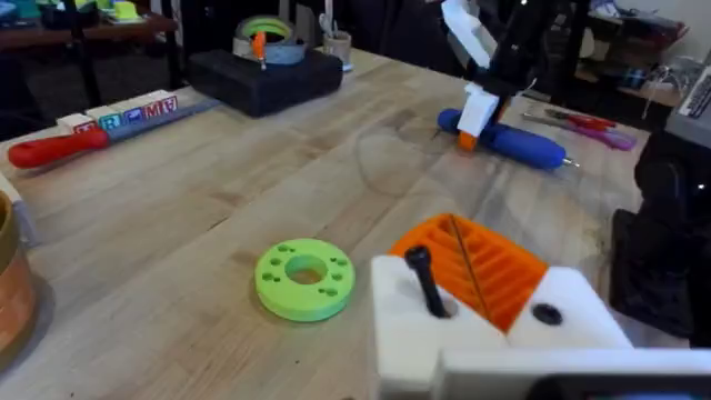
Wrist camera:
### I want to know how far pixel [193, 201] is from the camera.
456 mm

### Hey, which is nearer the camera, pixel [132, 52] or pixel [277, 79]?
Pixel [277, 79]

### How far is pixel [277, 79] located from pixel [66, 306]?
440 mm

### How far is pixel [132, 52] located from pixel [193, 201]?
3460 mm

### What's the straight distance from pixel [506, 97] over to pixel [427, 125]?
152 mm

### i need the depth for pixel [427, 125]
714 mm

